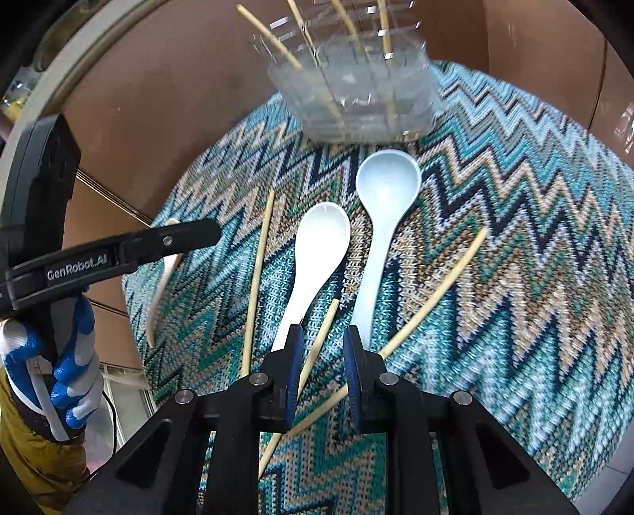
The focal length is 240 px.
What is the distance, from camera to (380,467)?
0.370ft

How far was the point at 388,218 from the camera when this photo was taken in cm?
16.8

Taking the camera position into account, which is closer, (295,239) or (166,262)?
(295,239)

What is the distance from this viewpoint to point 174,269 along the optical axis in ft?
0.79

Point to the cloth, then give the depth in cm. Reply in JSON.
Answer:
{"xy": [515, 277], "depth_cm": 12.6}

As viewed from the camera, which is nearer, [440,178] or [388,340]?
[388,340]

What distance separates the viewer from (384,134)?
0.632 ft

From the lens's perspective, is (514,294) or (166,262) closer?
(514,294)

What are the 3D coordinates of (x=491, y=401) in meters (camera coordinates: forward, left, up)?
(0.105, -0.102, -0.079)

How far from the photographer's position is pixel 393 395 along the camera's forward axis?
0.07 m

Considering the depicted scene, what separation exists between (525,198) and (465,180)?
55 mm

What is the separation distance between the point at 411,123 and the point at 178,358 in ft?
1.00

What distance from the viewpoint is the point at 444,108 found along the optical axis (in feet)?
0.66

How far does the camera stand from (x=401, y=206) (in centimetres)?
16.4

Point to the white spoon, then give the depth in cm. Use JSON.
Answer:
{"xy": [317, 254], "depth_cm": 17.6}

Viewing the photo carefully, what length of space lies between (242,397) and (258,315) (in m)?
0.12

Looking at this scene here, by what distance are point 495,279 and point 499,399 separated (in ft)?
0.26

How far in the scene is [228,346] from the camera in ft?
0.60

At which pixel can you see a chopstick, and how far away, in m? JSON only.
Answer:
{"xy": [321, 337], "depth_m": 0.158}

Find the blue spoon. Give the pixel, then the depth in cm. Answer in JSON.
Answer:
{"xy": [386, 190], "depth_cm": 17.1}

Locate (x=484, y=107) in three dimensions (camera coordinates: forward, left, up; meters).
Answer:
(0.184, -0.182, 0.182)
